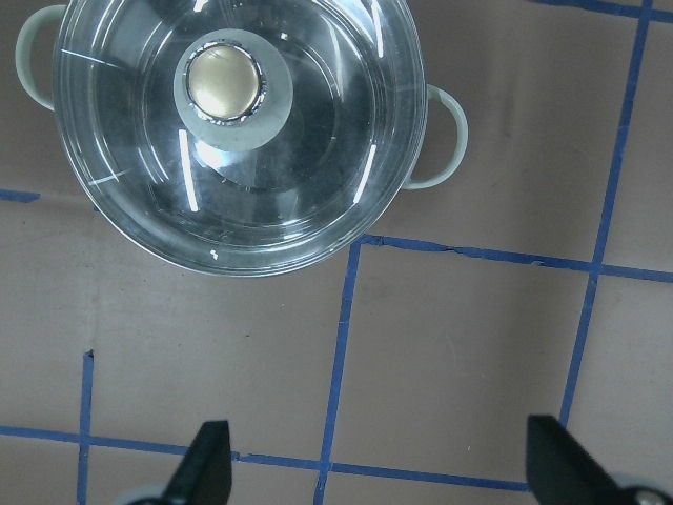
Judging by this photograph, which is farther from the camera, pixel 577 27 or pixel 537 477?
pixel 577 27

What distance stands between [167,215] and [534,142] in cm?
33.1

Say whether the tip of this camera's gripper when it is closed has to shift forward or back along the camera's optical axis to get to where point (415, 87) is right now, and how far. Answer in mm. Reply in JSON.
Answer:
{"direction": "forward", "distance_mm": 165}

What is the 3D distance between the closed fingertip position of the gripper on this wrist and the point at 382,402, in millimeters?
345

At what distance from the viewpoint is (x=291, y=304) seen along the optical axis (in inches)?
18.67

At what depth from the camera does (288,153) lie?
1.371 feet

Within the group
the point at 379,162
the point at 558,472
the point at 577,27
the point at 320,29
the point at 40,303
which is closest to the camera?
the point at 558,472

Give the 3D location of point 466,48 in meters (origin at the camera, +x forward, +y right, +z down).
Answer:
(0.441, 0.115, -0.184)

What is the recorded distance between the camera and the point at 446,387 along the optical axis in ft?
1.605

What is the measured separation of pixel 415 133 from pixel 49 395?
1.419 feet

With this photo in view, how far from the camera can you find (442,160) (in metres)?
0.453

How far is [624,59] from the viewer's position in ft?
1.462

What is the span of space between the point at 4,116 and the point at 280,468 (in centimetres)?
42.7

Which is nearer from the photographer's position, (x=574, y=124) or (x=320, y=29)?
(x=320, y=29)

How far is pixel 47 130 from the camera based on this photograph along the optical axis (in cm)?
44.6

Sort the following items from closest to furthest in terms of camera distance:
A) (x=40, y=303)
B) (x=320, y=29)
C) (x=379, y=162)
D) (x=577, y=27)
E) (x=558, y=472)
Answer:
(x=558, y=472)
(x=379, y=162)
(x=320, y=29)
(x=577, y=27)
(x=40, y=303)

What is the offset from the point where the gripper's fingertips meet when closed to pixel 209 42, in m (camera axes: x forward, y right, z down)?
(0.099, -0.080, -0.169)

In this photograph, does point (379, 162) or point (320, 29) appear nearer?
point (379, 162)

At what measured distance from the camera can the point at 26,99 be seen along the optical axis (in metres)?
0.442

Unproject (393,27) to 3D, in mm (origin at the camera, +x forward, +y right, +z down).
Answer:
(322, 36, -148)

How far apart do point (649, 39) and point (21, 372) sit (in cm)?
67.4

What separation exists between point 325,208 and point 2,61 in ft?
1.059

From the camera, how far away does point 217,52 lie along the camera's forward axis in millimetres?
256

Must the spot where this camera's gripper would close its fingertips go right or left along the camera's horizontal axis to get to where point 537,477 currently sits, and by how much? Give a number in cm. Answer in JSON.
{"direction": "right", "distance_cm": 4.5}

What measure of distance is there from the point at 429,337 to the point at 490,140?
0.196 metres

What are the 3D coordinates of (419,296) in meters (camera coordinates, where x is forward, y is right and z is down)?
(0.475, 0.078, 0.042)

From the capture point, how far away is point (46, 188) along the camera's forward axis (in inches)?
17.85
